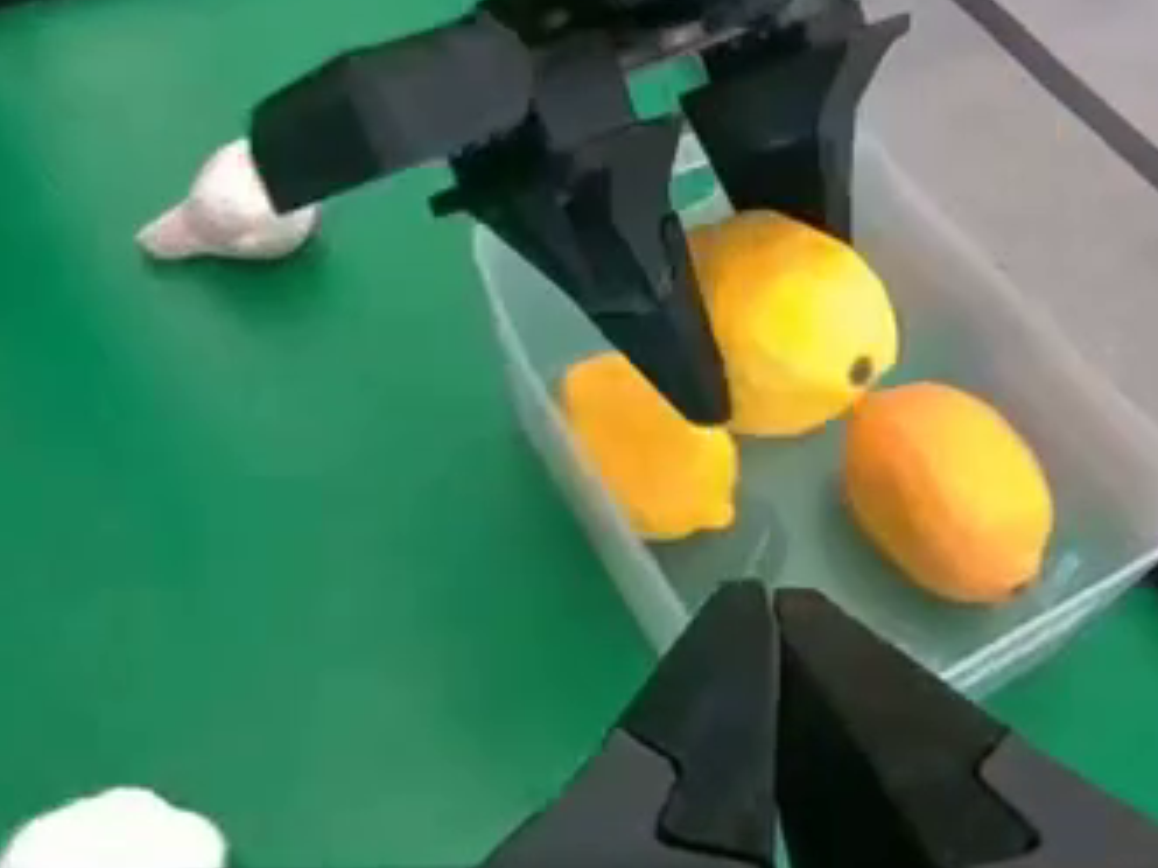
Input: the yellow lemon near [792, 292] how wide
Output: ~4.5 centimetres.
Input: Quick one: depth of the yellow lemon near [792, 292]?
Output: ~26.7 centimetres.
